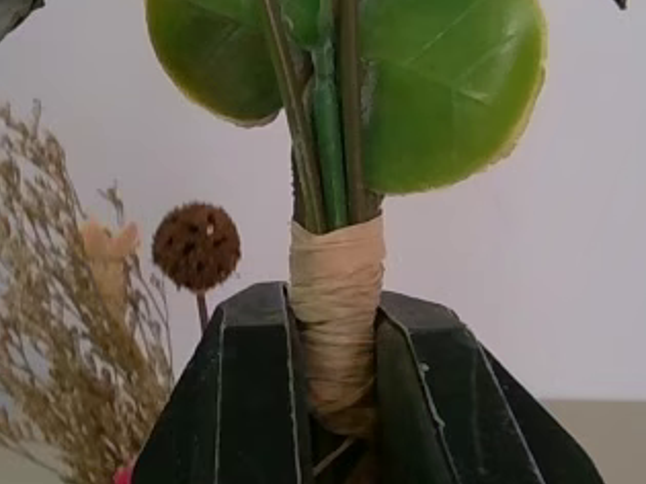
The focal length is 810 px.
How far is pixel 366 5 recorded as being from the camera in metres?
0.086

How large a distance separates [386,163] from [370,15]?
1.6cm

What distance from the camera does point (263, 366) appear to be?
0.075m

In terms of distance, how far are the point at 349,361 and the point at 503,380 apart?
1.7cm

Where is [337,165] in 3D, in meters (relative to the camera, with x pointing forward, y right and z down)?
(0.085, 0.001, -0.008)

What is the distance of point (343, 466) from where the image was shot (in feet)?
0.277

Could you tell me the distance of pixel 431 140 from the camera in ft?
0.285

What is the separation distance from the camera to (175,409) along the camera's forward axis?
73mm

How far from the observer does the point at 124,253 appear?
28.6 centimetres

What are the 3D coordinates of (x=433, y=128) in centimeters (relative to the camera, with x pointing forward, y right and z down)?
(8.7, 1.2, -1.2)

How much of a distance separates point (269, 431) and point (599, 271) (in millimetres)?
643

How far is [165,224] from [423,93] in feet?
0.590

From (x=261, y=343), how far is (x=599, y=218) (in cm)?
61.9

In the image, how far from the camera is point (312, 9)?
0.279ft

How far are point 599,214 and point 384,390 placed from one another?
613mm

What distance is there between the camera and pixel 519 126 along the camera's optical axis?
0.303 ft

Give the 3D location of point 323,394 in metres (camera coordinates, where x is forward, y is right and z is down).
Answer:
(0.085, 0.000, 0.016)

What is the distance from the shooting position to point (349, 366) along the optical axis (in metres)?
0.086
